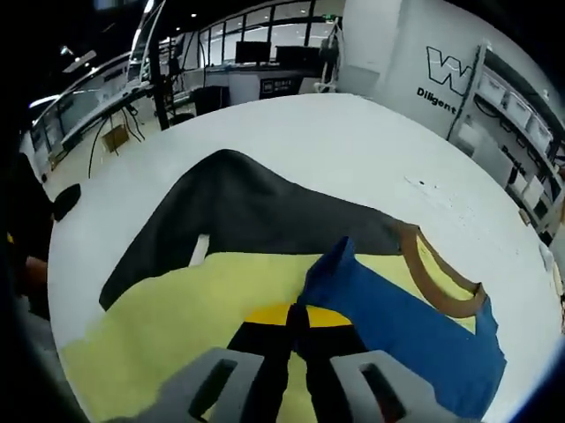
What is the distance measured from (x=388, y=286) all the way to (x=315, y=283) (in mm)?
64

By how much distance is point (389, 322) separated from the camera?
111mm

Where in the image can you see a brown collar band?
(437, 278)

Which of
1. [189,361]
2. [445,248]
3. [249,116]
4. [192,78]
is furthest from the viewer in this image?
[192,78]

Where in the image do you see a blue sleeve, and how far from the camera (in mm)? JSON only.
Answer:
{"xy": [397, 322], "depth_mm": 111}

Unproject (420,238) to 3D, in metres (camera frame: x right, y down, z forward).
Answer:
(0.140, 0.019, 0.169)

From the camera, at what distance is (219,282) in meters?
0.126

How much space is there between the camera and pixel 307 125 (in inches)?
13.48

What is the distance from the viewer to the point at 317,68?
70.43 inches

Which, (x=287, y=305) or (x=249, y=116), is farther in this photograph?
(x=249, y=116)

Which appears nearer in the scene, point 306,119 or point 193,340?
point 193,340

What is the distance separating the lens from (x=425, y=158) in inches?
13.21

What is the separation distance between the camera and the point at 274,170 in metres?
0.226

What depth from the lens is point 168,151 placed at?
9.94 inches

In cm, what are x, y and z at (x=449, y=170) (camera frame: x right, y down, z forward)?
(38.6, -12.5, 32.5)

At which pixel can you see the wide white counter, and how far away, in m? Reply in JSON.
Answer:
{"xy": [291, 141], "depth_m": 0.285}

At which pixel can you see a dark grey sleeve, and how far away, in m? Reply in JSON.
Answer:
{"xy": [238, 216], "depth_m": 0.165}

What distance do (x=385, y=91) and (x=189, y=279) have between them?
262.1 centimetres

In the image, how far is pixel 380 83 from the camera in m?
1.460

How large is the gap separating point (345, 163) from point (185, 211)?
219 millimetres

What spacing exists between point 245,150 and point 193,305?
8.67 inches
